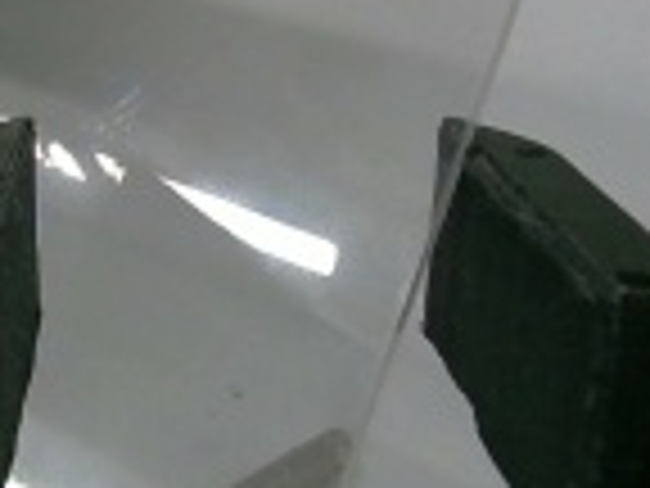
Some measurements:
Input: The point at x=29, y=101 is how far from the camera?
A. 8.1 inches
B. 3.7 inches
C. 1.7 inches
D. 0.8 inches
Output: A. 8.1 inches
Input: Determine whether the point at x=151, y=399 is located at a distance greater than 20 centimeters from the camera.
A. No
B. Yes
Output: A. No
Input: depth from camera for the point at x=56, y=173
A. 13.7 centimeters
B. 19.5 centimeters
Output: B. 19.5 centimeters
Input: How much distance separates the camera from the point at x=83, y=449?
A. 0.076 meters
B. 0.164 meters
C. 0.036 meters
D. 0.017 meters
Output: B. 0.164 meters
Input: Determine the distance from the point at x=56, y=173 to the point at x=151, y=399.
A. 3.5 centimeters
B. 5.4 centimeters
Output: B. 5.4 centimeters
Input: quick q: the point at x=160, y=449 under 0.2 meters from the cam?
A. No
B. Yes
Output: B. Yes
